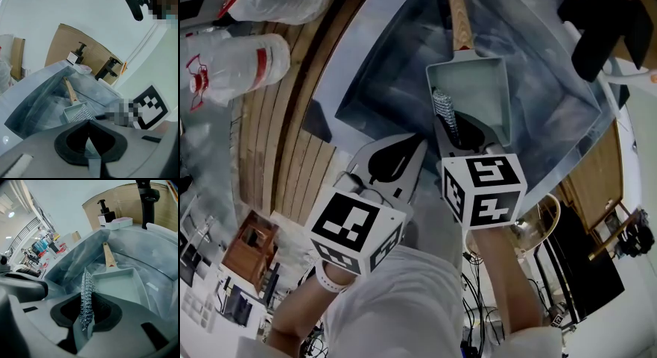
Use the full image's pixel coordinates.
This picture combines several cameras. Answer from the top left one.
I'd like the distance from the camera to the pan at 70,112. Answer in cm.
26 centimetres.
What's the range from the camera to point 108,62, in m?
0.34 metres.
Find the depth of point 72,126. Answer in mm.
73 millimetres.
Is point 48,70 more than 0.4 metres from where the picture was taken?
No.
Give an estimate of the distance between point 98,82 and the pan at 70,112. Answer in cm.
25 centimetres.
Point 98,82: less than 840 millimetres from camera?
Yes.
